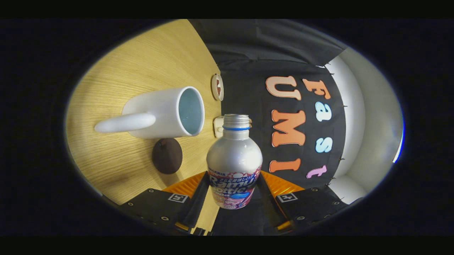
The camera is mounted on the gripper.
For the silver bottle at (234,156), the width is 2.3 in.
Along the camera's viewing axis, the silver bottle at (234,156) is 4.2 in out.
